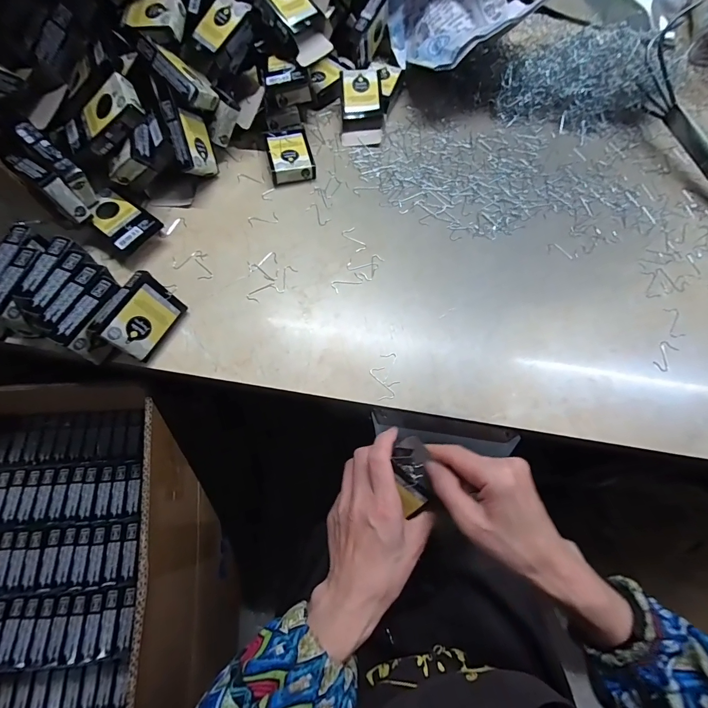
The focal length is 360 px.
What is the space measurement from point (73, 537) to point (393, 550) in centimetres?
43.5

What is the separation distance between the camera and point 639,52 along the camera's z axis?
0.46 metres

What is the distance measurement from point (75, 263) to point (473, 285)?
1.343 ft

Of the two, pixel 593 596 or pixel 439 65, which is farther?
pixel 439 65

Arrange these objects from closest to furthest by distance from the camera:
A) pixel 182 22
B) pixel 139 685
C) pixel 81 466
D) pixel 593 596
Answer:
pixel 593 596 < pixel 139 685 < pixel 182 22 < pixel 81 466

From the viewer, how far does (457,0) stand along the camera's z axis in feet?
1.56

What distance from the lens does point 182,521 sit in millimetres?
439

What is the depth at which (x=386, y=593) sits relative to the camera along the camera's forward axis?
0.907ft

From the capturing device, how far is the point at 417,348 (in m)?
0.38

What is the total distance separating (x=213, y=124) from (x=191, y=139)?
48 millimetres

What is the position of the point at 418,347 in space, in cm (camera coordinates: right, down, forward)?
(6.8, -0.7, 38.0)

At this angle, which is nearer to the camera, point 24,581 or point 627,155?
point 24,581

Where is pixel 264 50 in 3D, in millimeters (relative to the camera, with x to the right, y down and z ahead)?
(-116, -394, 465)

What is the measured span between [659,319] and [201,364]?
0.50 m

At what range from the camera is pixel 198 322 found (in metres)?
0.39

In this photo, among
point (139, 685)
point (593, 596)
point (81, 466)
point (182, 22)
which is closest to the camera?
point (593, 596)

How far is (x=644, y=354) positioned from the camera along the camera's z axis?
0.38 metres

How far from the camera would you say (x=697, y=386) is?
0.37 metres

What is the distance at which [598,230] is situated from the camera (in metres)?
0.44

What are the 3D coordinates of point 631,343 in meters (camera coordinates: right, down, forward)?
(0.297, -0.011, 0.383)

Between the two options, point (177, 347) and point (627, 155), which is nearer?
point (177, 347)

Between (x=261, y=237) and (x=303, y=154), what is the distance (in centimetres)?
12.5

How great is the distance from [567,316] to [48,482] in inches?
26.83
